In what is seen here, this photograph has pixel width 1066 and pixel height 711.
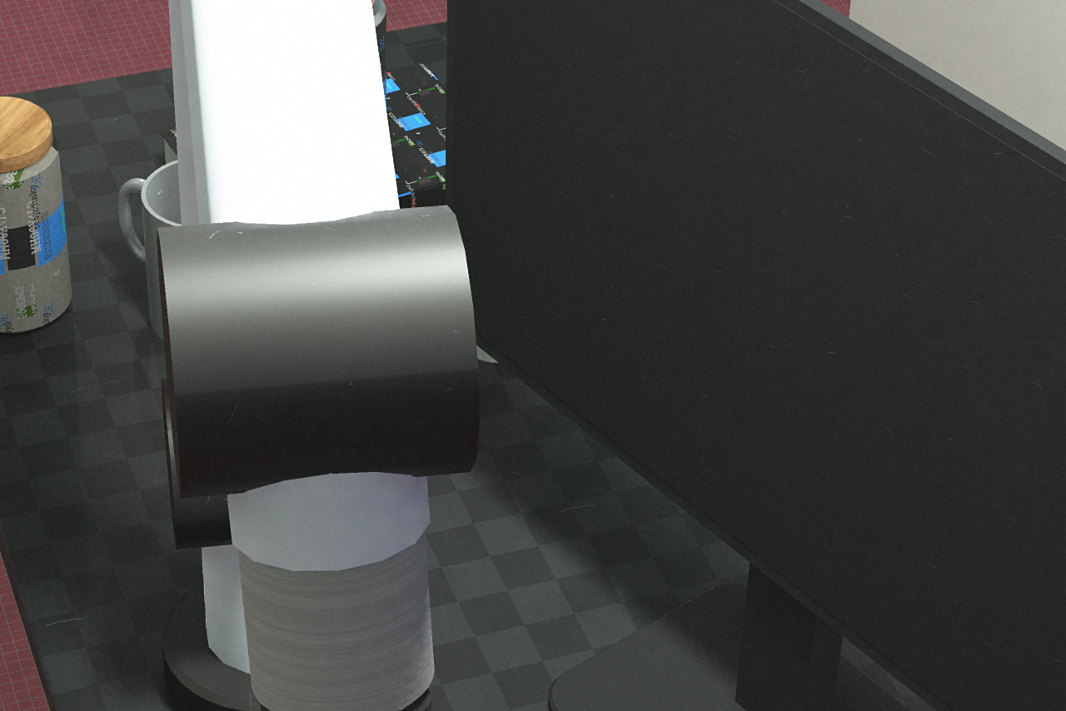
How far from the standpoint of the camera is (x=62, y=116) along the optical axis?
2176mm

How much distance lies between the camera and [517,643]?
1747 mm

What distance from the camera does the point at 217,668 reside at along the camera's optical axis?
1675 mm

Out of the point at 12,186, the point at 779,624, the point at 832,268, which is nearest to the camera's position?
the point at 832,268

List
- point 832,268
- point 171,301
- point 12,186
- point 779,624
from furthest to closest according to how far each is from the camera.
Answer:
point 12,186 → point 779,624 → point 832,268 → point 171,301

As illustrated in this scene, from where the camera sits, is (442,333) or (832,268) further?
(832,268)

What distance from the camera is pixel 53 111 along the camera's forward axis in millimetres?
2181

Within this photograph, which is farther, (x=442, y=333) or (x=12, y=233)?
(x=12, y=233)

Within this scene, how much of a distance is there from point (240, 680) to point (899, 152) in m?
0.54

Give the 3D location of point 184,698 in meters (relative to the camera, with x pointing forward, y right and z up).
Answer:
(1.676, -0.206, -0.203)

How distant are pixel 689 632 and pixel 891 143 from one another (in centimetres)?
46.9

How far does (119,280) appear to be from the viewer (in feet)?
6.62

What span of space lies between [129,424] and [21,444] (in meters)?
0.07

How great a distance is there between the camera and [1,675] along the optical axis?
294.8 cm

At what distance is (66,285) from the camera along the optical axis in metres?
1.97

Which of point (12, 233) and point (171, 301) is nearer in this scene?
point (171, 301)

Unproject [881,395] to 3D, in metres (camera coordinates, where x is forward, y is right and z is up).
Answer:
(1.455, 0.178, -0.021)

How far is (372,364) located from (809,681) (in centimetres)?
71.2

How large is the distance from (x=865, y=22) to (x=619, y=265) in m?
0.89

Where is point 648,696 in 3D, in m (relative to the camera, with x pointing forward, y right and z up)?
(1.702, 0.069, -0.204)

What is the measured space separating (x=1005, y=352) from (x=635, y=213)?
0.27 metres

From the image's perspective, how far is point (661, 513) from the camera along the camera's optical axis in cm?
184.4

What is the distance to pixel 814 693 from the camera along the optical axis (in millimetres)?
1643
